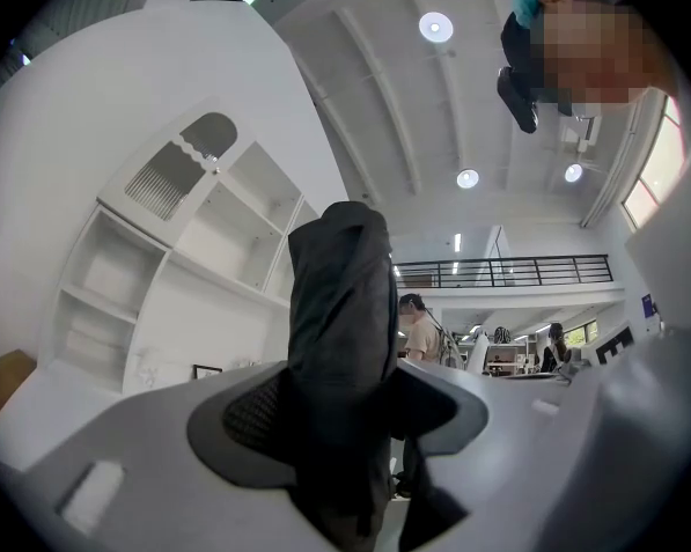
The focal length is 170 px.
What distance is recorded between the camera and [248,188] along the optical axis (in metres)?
0.882

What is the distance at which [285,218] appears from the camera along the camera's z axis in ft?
2.976

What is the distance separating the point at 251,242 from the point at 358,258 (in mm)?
995

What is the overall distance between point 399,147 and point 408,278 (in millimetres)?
3853

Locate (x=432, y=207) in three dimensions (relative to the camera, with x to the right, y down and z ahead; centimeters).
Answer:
(289.8, -228.0, 528.6)

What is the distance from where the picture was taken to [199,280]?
0.666 metres

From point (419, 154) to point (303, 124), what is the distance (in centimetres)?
454.3

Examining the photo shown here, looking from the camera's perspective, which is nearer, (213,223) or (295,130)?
(213,223)

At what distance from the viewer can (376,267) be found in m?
0.103

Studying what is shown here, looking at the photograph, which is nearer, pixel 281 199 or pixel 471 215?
pixel 281 199

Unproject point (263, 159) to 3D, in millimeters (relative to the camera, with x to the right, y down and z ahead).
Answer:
(-421, -607, 752)

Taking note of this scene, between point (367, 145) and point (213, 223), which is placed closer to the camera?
point (213, 223)

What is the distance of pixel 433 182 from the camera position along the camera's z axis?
4880 millimetres

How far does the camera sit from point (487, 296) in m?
3.463

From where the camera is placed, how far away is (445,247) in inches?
230.24

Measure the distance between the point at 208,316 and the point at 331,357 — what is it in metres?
0.900

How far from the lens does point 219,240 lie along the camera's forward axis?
29.48 inches

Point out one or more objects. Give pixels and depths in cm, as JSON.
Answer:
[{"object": "umbrella", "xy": [344, 330], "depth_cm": 8.6}]
